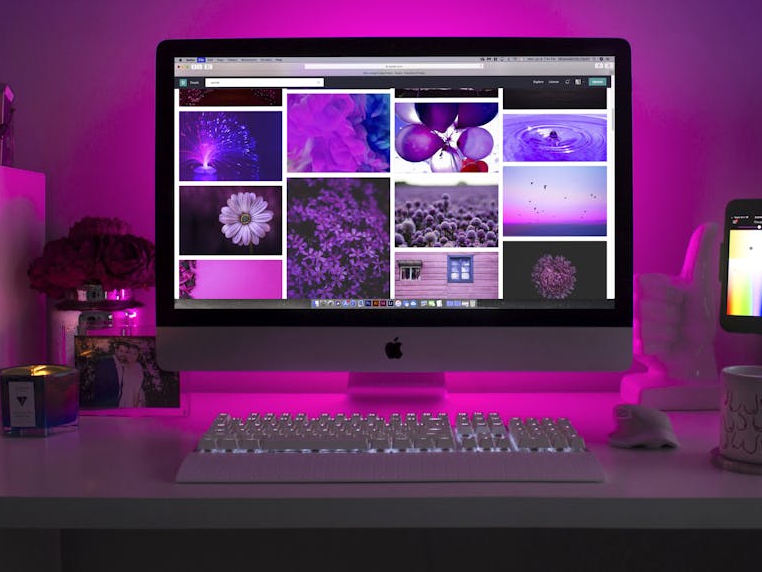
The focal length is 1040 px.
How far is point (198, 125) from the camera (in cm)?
121.9
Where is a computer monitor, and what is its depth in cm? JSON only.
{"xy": [393, 205], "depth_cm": 122.1}
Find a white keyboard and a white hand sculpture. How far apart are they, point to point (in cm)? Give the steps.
White keyboard: pixel (388, 449), depth: about 103.3 cm
White hand sculpture: pixel (681, 311), depth: about 132.1 cm
Difference in the image plane: about 38.3 cm
Depth difference = 132.1 - 103.3 = 28.8 cm
Distance = sqrt(difference in the image plane^2 + depth difference^2) = sqrt(38.3^2 + 28.8^2) = 47.9 cm
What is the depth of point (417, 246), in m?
1.218
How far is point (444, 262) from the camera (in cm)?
121.6
